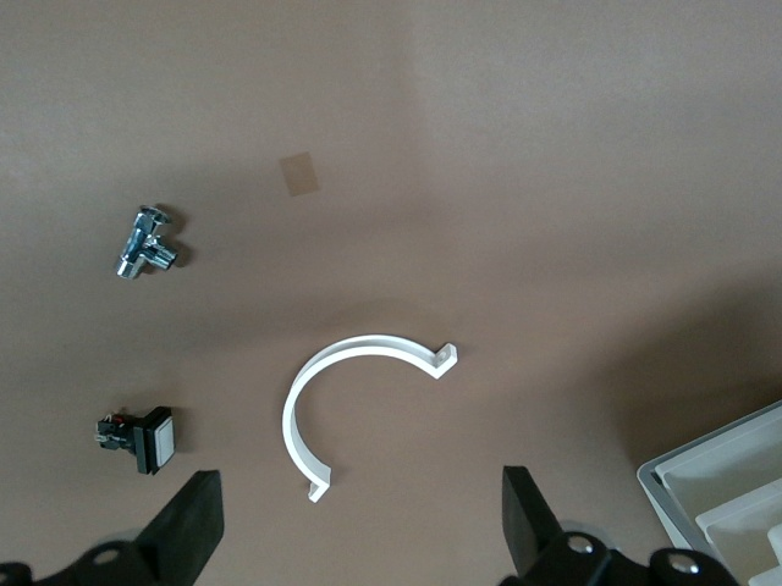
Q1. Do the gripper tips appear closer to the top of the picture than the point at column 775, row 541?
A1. yes

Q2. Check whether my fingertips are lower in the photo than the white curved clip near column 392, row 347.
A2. yes

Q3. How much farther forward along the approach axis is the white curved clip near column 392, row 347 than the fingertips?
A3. about 9.4 inches

